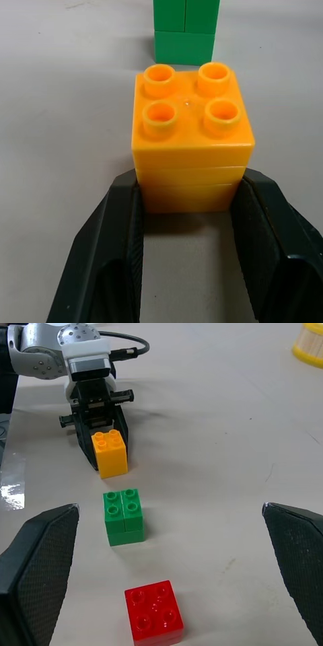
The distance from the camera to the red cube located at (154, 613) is 16.2 cm.
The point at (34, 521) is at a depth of 7.4 cm.
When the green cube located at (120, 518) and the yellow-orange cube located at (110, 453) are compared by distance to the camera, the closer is the green cube.
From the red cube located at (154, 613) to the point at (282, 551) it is 10.1 cm.
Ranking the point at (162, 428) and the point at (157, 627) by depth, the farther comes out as the point at (162, 428).
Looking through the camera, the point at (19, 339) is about 30.1 cm away.
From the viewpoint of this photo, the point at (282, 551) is 9.0 cm away.
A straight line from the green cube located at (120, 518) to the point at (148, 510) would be 5.2 cm long.
